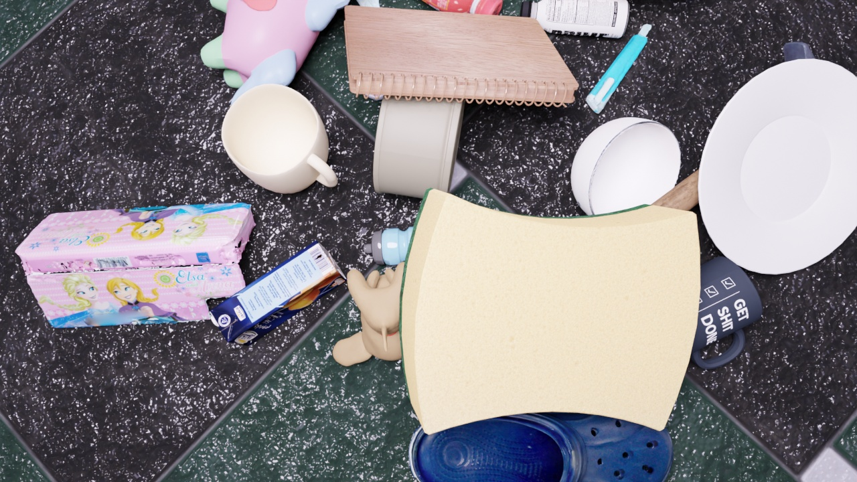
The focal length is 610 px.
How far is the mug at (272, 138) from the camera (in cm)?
64.5
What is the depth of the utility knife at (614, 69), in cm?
68.7
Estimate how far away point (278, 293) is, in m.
0.616
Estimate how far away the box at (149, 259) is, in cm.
66.8
